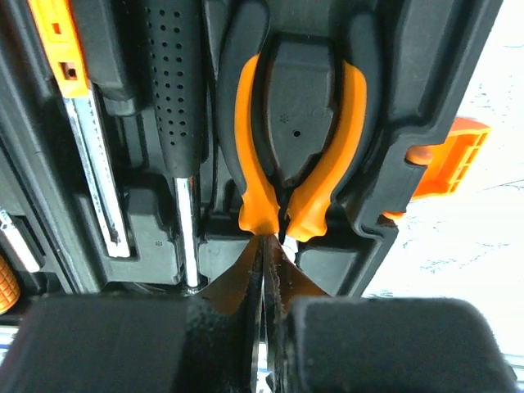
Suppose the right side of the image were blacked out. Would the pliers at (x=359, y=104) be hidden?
Yes.
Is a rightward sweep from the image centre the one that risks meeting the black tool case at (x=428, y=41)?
Yes.
